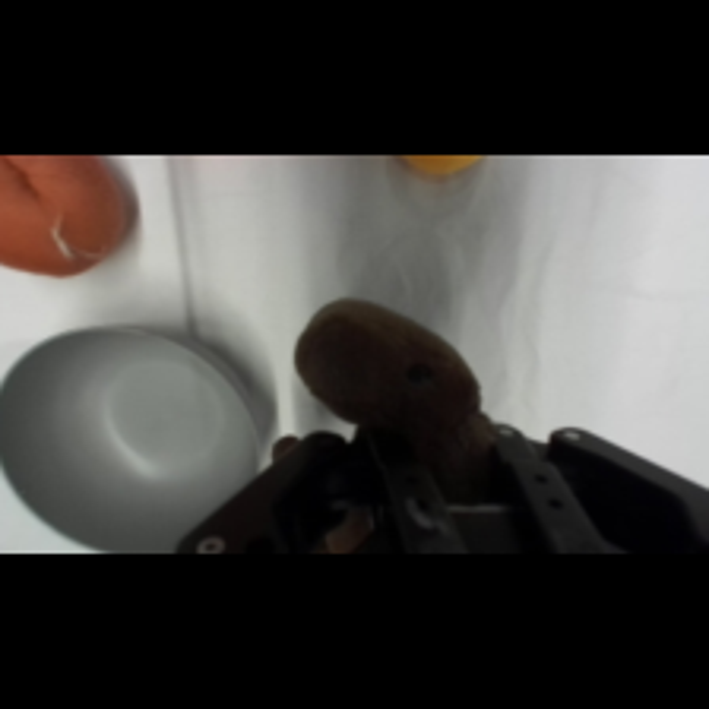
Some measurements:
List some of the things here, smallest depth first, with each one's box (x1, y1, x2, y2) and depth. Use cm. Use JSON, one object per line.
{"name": "orange plush toy", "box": [0, 155, 127, 275], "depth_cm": 20.8}
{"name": "gray bowl", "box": [0, 329, 260, 554], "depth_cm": 30.9}

